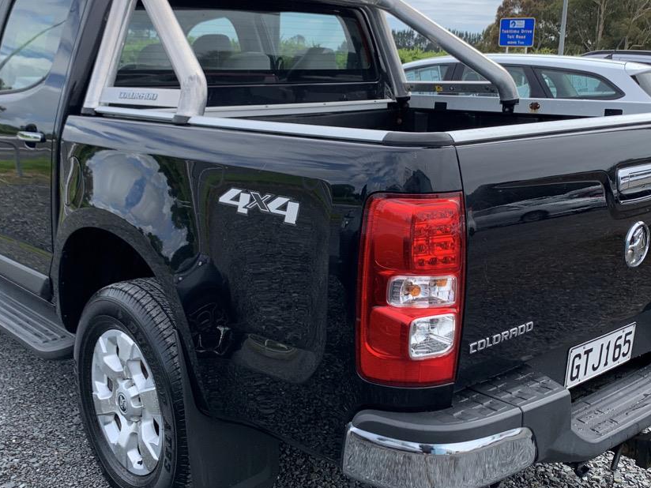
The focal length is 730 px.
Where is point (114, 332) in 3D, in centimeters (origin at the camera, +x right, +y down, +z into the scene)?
(-75, 32, 259)

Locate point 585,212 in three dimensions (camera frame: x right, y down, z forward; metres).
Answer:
(0.75, -0.09, 2.10)

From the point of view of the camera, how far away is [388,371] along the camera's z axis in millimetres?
1842

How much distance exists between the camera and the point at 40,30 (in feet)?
10.6

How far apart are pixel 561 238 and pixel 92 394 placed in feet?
5.92

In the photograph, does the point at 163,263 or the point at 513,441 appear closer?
the point at 513,441

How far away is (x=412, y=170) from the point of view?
5.70 feet

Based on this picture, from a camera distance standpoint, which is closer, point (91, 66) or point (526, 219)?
point (526, 219)

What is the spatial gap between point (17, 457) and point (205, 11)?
6.70 feet

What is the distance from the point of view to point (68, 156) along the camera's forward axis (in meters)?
2.82

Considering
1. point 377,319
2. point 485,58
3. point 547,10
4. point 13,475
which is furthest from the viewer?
point 547,10

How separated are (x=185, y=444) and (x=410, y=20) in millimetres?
2324

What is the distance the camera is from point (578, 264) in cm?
214

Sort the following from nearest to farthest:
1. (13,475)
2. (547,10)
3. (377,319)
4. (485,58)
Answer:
(377,319)
(13,475)
(485,58)
(547,10)

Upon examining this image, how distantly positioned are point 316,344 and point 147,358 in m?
0.74

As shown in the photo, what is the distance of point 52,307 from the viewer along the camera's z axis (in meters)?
3.25

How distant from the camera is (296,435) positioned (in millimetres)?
2093

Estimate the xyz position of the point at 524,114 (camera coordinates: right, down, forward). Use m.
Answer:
(0.91, -0.59, 3.35)

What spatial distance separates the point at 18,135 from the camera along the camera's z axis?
313cm

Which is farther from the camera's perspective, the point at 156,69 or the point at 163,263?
the point at 156,69

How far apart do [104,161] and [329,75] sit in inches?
56.4

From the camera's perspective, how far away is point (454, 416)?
1.87m

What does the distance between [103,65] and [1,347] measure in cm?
201
